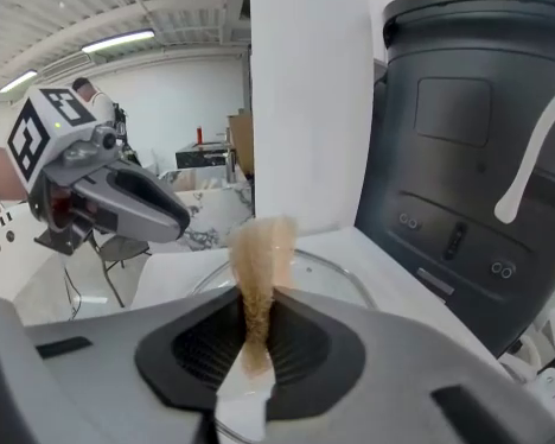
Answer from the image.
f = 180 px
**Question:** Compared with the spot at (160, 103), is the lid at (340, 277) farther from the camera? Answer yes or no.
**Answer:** no

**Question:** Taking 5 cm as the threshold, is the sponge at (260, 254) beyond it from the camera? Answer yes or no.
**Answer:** yes

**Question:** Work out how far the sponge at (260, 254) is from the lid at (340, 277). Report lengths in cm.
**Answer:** 29.5

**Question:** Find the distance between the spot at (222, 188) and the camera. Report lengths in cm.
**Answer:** 68.1

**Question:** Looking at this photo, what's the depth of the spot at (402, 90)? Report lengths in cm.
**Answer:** 30.9

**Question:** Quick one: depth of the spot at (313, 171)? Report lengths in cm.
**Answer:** 38.2

